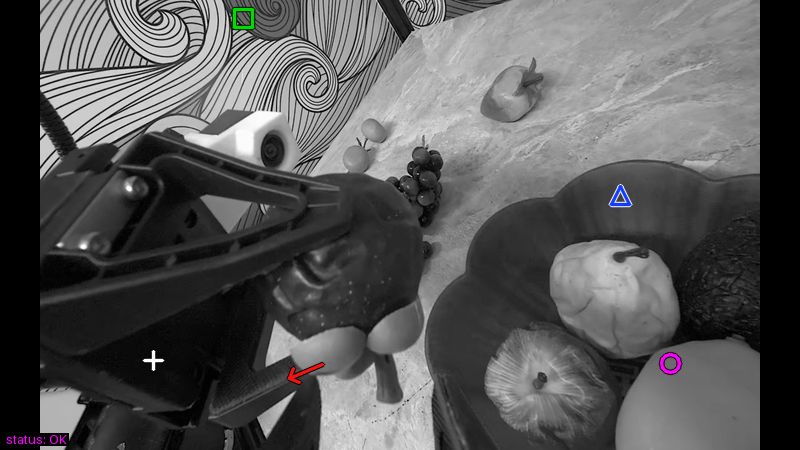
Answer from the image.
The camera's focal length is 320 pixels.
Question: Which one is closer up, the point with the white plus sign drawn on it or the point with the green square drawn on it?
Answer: point with the white plus sign drawn on it

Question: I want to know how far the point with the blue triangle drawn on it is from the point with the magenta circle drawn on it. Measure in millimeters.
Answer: 122

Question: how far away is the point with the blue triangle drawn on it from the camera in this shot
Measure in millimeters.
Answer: 255

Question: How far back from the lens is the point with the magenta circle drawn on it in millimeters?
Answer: 174

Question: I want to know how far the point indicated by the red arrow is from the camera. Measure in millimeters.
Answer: 116

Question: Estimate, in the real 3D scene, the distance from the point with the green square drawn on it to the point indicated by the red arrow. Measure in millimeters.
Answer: 641

